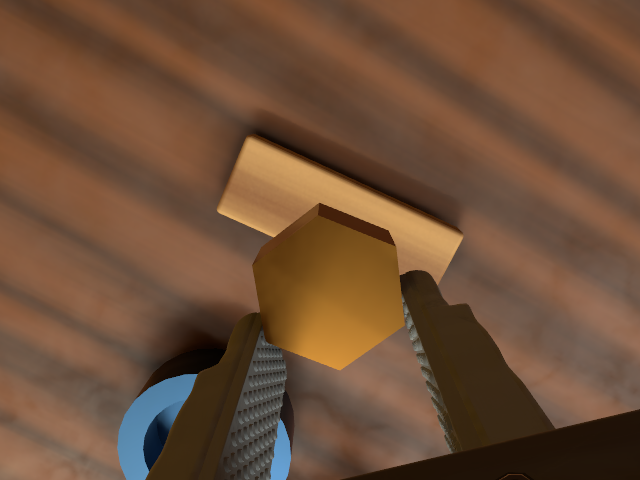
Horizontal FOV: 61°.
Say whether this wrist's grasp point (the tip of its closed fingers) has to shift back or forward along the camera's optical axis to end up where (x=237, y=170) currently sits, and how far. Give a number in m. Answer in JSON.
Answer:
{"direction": "forward", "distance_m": 0.127}

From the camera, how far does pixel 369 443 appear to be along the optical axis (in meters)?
0.371

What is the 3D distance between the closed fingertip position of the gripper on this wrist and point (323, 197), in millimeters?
140

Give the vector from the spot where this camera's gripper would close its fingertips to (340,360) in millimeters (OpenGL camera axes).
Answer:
(0, -9, 15)

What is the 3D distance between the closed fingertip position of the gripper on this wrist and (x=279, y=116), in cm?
17.3

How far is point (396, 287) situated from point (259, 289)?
0.136 ft

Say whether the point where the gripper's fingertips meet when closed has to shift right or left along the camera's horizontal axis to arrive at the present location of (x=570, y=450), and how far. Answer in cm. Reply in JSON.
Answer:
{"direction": "right", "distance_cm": 2.3}

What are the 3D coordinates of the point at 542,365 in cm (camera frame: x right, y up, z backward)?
(14.6, -8.3, -35.5)

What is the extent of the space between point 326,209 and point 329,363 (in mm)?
48

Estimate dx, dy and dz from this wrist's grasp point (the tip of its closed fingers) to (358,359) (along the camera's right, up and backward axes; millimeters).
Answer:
(19, -50, -173)

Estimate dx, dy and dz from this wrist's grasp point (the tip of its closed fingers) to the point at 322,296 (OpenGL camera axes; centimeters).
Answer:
(-0.6, 1.2, 2.0)

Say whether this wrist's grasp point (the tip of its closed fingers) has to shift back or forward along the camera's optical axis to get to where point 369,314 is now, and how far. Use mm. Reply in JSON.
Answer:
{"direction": "back", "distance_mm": 19}

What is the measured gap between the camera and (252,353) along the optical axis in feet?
0.492

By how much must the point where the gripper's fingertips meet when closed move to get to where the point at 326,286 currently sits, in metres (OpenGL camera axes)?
(-0.005, 0.015, 0.020)

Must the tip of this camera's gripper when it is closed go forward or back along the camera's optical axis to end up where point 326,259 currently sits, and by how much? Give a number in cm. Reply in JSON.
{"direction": "back", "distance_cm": 2.2}

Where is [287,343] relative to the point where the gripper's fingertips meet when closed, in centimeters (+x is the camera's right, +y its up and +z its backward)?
(-1.7, -0.3, 1.6)

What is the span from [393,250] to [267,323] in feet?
0.146

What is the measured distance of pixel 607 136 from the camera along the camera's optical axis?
1.049 feet

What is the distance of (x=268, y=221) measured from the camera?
1.040 ft

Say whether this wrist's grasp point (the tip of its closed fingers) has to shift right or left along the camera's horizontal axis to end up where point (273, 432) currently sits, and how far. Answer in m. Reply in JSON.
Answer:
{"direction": "left", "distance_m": 0.019}
